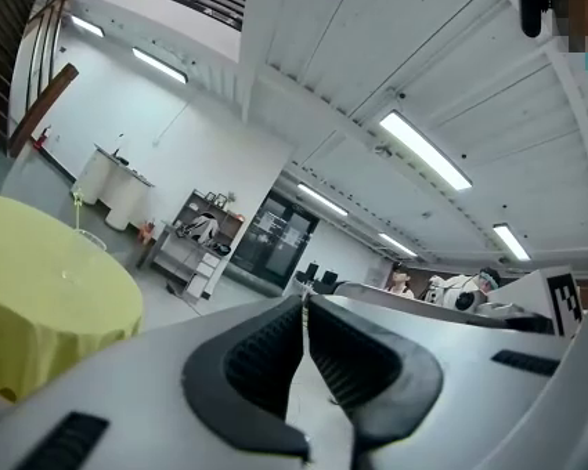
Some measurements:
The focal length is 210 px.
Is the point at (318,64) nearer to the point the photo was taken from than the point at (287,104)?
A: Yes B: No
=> A
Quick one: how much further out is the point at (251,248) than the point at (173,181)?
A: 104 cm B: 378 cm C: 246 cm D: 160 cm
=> D
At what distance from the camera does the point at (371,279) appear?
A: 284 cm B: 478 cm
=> B
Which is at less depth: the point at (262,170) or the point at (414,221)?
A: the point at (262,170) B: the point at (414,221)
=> A
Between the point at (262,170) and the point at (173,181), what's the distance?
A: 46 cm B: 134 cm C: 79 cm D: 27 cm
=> B
